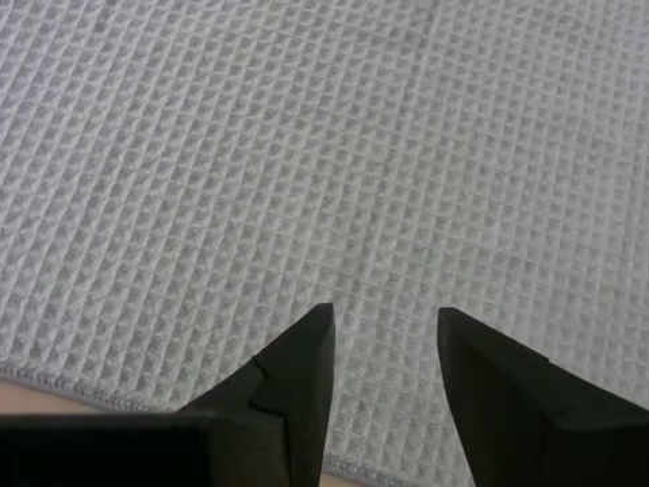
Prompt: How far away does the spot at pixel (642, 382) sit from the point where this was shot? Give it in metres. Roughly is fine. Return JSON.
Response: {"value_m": 0.17}

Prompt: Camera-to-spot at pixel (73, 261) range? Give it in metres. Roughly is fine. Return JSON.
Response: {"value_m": 0.17}

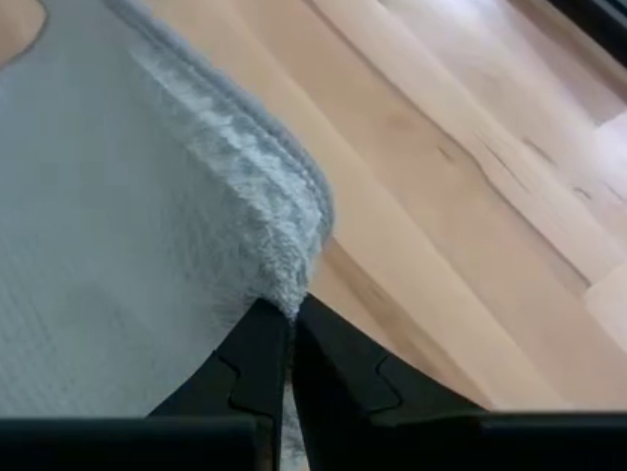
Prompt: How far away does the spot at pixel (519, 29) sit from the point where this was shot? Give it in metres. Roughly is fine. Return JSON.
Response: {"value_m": 0.35}

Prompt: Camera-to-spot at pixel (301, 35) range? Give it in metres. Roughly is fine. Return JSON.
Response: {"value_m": 0.33}

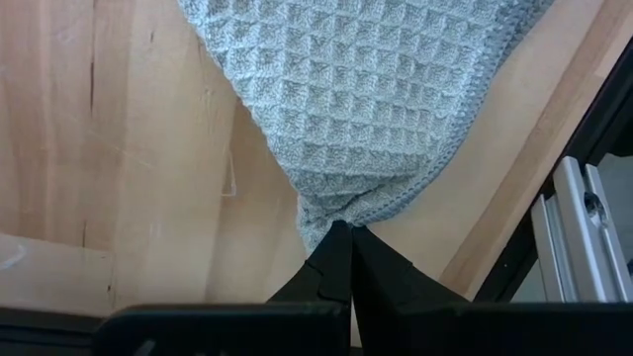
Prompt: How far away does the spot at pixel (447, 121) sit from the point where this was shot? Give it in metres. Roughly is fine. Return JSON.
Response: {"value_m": 0.10}

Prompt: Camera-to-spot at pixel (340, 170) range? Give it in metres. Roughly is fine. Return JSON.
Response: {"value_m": 0.10}

